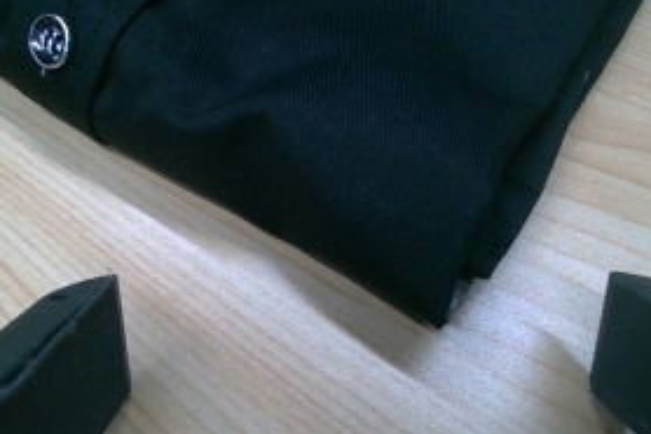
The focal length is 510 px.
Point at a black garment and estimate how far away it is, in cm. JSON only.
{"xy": [352, 102], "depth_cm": 10.2}
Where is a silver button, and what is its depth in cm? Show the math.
Position in the image: (48, 41)
Opposite edges: (38, 17), (61, 63)
Span in the image = √((61 − 38)² + (63 − 17)²) = 51 px
Physical span ≈ 1.1 cm
Depth = focal length × physical span / span in the image = 510 × 1.1 / 51 = 11.0 cm
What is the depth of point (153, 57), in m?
0.104
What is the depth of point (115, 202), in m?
0.118
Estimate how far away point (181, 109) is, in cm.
10.2
